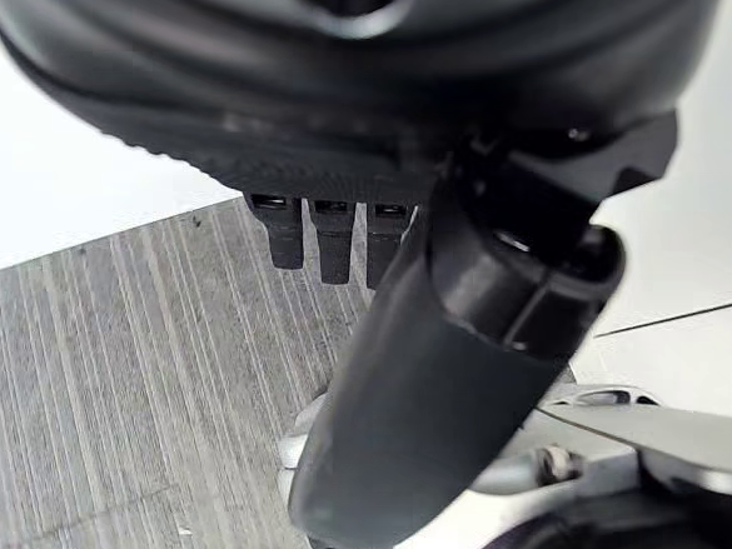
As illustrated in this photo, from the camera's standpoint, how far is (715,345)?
31.8 centimetres

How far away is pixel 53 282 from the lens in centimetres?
65.7

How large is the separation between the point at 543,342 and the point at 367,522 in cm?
5.4

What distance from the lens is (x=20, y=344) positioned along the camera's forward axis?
2.076 feet

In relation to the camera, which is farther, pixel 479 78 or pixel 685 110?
pixel 685 110

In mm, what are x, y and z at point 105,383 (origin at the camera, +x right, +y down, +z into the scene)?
(-406, 171, 616)

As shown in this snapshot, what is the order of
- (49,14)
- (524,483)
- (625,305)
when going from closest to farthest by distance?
(49,14), (524,483), (625,305)

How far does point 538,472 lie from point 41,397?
0.770 m

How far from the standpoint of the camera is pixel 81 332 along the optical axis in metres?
0.636

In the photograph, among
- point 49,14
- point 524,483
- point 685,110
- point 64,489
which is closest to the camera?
point 49,14

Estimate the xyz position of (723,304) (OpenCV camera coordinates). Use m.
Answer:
(0.299, 0.025, 0.298)

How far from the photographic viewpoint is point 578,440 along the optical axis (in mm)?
89

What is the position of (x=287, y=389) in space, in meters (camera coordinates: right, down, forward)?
(-0.125, 0.183, 0.606)

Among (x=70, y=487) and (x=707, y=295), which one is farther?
(x=70, y=487)

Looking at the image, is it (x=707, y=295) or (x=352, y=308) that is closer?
(x=707, y=295)

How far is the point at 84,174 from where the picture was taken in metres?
0.541

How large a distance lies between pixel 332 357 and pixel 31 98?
473mm

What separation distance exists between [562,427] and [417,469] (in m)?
0.052

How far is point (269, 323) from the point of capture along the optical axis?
0.633 meters

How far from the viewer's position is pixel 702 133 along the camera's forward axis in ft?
0.902

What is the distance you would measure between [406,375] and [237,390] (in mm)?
608

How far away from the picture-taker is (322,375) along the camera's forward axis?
61.0cm

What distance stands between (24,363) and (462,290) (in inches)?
31.76
